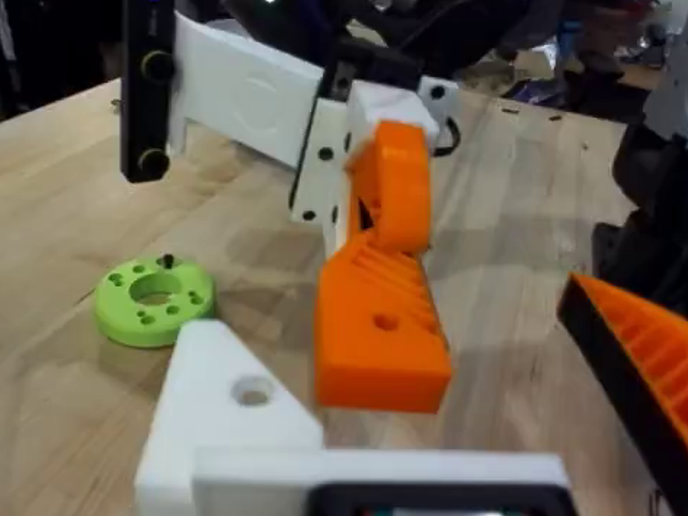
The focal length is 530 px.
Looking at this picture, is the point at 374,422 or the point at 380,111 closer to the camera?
the point at 380,111

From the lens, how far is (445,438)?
1.119 ft

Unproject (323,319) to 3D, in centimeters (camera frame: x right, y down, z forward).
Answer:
(-0.6, 1.9, 16.2)

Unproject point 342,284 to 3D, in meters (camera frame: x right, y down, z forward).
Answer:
(-0.001, 0.009, 0.178)

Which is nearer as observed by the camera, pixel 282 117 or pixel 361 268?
pixel 361 268

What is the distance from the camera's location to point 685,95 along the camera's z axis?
0.384 metres

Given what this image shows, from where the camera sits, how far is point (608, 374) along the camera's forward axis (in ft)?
0.630

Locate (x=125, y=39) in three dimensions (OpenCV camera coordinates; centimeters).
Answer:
(-12.5, -12.5, 30.0)

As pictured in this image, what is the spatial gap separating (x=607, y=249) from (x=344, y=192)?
376 millimetres

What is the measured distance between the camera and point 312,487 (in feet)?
0.323

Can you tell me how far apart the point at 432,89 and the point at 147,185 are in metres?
0.379

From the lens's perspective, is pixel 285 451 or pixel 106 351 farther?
pixel 106 351

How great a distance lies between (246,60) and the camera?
0.291 meters

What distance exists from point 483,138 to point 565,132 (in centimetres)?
15.2

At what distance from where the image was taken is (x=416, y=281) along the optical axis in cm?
18.7

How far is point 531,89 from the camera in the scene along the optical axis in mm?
1054

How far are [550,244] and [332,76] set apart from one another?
36.1 centimetres

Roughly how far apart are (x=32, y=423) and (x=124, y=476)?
0.230ft

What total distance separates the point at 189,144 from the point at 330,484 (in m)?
0.605

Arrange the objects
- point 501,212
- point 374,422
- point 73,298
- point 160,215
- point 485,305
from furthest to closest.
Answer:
point 501,212, point 160,215, point 485,305, point 73,298, point 374,422

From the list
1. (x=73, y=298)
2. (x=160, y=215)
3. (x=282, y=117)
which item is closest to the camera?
(x=282, y=117)

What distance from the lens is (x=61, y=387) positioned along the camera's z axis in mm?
333

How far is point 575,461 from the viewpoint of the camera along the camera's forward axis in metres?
0.340
